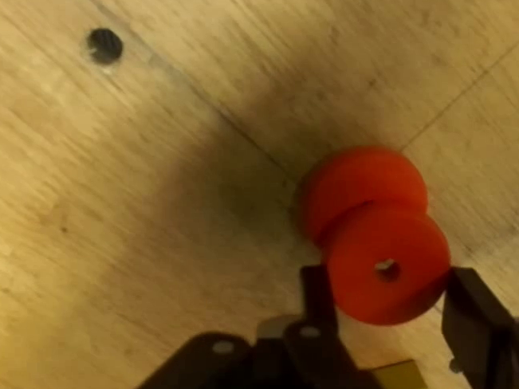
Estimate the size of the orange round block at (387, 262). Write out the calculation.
Real size ~ 3.3 cm
Endpoints: (329, 278), (448, 246)
Apparent size = sqrt((448 - 329)**2 + (278 - 246)**2) = 123 px
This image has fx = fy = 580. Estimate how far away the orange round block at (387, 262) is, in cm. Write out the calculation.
Depth = focal length * real size / apparent size = 580 * 3.3 / 123 = 15.6 cm
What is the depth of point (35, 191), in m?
0.170
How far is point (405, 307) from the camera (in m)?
0.163
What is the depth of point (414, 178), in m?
0.165
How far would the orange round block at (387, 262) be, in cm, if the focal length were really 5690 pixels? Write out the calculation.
Depth = focal length * real size / apparent size = 5690 * 3.3 / 123 = 152.7 cm
